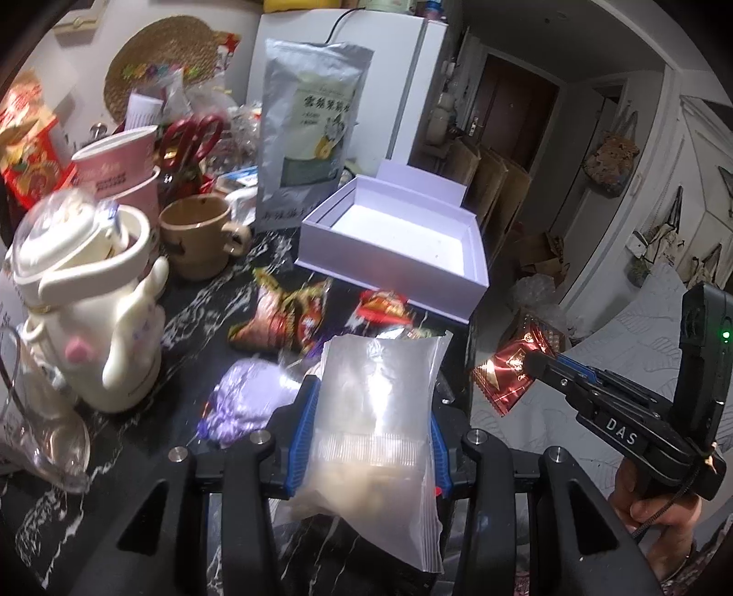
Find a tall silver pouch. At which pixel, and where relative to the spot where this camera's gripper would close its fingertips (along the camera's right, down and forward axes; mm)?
[312, 124], offset (-69, -276, 174)

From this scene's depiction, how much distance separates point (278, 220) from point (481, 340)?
50.38 inches

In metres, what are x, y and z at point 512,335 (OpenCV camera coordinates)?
(0.699, 0.119, 1.203)

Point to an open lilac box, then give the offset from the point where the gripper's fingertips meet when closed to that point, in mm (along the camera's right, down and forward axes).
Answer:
(403, 234), offset (63, -157, 312)

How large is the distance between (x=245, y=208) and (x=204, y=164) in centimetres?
12.4

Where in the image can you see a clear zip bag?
(380, 422)

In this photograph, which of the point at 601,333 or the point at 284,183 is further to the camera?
the point at 601,333

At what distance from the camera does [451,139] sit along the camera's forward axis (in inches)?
74.30

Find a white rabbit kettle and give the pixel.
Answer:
(87, 312)

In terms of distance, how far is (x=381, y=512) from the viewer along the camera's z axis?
79 millimetres

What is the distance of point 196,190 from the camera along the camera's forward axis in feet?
0.990

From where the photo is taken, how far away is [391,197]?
0.461 m

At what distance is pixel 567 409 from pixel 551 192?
9.041 feet

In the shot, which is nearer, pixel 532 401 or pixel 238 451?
pixel 238 451

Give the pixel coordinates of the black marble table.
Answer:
(119, 463)

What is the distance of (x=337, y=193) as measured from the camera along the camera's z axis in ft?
1.252

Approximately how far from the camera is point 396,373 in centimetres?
10.5

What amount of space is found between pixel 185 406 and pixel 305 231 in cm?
21.5

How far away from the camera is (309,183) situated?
36.8 centimetres

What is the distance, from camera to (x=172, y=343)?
0.216 metres

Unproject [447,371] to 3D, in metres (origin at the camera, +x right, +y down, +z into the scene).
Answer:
(0.081, 0.060, 0.266)

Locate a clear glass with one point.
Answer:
[37, 436]

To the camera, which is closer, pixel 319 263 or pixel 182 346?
pixel 182 346
